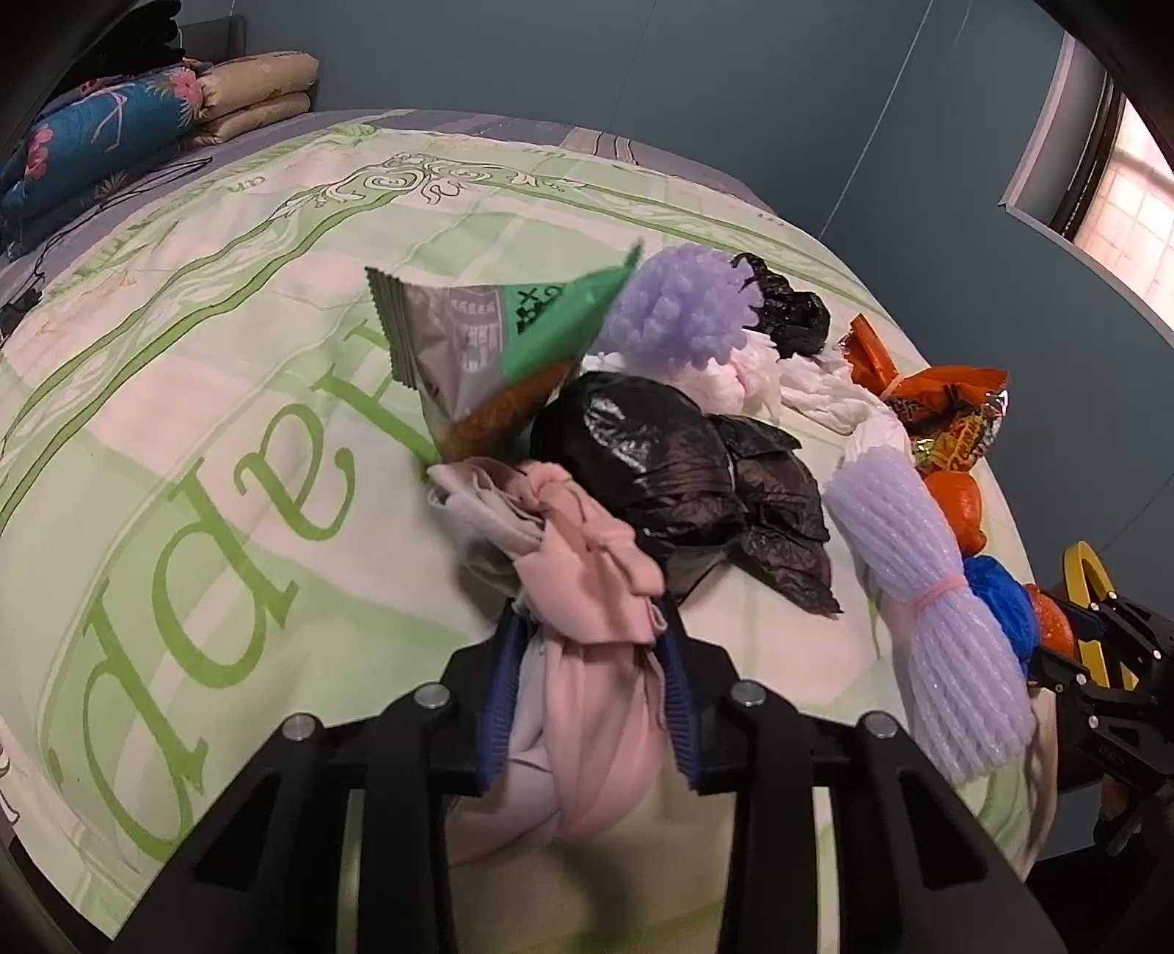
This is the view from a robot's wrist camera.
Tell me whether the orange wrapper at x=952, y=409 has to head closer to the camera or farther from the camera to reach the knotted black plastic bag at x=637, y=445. closer
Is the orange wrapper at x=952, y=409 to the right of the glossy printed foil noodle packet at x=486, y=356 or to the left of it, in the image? right
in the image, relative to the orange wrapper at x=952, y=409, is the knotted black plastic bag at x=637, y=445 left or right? left
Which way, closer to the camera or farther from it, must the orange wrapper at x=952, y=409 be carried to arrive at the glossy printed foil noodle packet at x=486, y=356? closer
